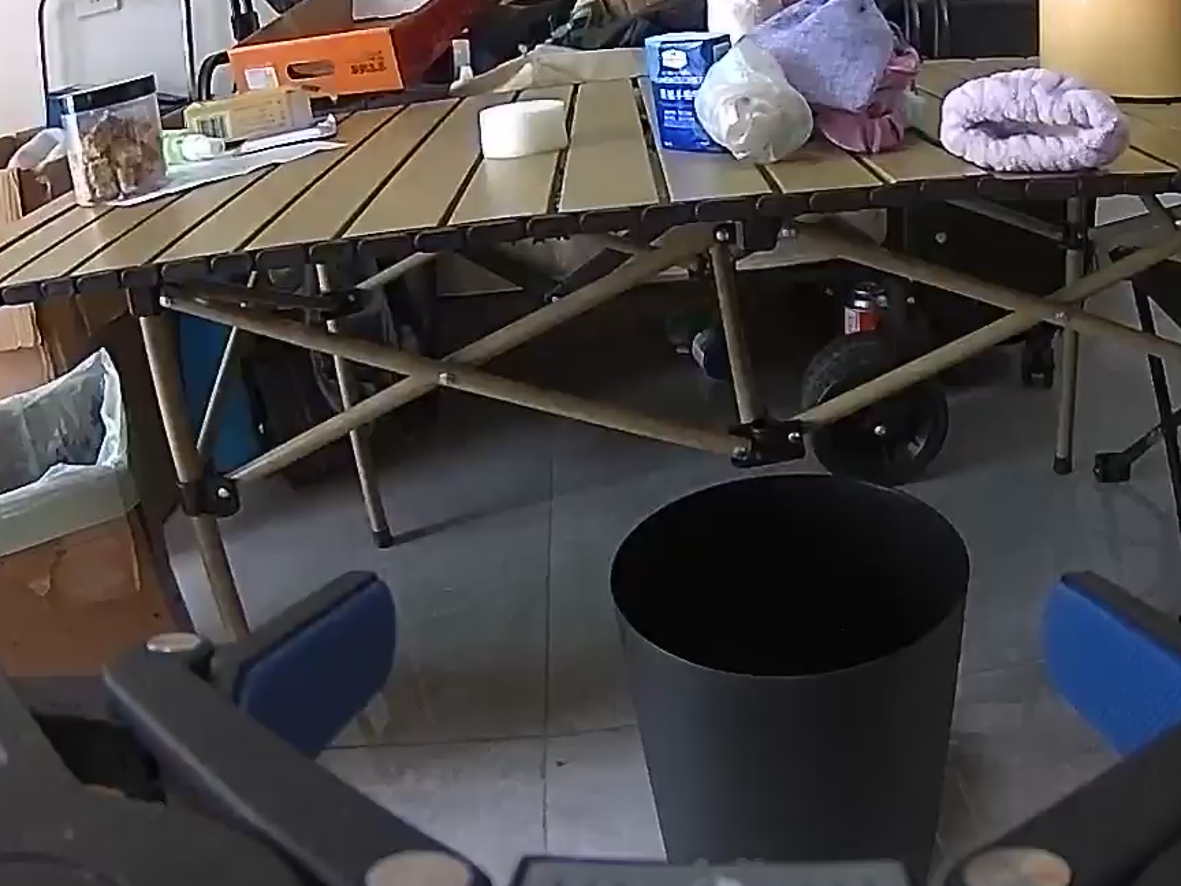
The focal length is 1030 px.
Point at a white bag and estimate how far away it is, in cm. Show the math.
Location: (747, 104)
Edges: (712, 65), (793, 152)
Apparent size = √((793 − 712)² + (152 − 65)²) = 119 px
Real size ≈ 7.0 cm
Distance = focal length × real size / apparent size = 1030 × 7.0 / 119 = 60.6 cm
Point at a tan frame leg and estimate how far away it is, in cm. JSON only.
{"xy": [163, 357], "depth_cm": 61.1}
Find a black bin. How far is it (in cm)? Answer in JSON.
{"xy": [793, 615], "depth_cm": 73.1}
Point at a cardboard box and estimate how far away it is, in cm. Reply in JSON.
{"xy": [336, 43], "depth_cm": 103.5}
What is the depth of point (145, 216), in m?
0.644
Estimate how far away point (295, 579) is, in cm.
108.1
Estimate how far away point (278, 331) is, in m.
0.608
